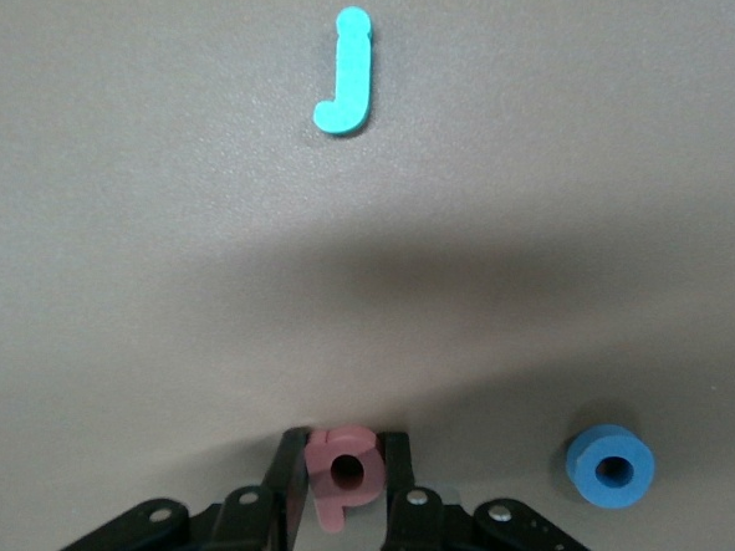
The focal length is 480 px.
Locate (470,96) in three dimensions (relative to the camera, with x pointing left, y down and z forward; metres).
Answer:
(-0.029, -0.051, 0.136)

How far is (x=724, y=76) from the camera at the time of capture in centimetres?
13.2

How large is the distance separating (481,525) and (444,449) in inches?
1.89

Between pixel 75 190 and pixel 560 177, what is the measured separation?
0.145m

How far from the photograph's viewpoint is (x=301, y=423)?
154 millimetres

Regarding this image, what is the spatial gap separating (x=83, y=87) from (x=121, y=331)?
0.074 m

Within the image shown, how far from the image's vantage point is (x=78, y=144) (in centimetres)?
14.4

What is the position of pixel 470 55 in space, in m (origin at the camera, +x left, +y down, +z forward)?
(-0.029, -0.062, 0.135)

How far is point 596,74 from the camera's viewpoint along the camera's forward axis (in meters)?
0.134

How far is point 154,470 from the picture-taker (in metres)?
0.160

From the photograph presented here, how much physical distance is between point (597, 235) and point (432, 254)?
0.161 feet

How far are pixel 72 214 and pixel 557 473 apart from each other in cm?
17.2

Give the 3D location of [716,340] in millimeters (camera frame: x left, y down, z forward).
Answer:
(-107, 20, 144)

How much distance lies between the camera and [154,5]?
137 millimetres

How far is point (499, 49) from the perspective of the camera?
0.134 meters

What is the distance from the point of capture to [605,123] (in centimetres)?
13.6

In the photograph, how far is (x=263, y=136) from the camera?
0.141 meters

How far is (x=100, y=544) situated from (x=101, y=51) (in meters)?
0.128
